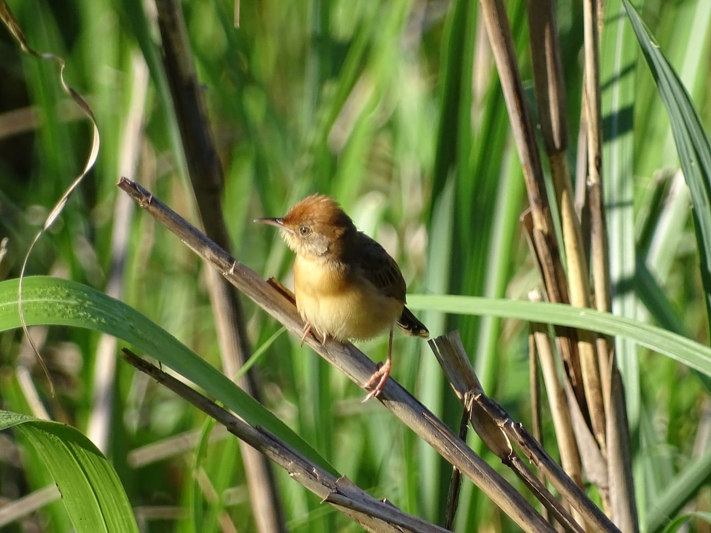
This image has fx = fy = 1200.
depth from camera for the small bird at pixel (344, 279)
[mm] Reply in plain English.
The distance from the camera to the small bird at pixel (344, 279) is 388 millimetres.

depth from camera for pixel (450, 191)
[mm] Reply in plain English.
The distance from the camera to pixel (450, 191) is 337 millimetres.

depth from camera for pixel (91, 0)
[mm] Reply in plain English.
The distance from the camera to pixel (91, 0) is 461 millimetres.

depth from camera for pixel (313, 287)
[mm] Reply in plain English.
The distance from the camera to pixel (313, 287) is 383 millimetres.

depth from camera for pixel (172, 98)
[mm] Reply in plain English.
The distance from the camera to pixel (172, 98) is 323 millimetres.

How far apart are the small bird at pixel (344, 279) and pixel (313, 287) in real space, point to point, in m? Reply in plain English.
As the crow flies, the small bird at pixel (344, 279) to pixel (313, 287) is 0.011 metres.

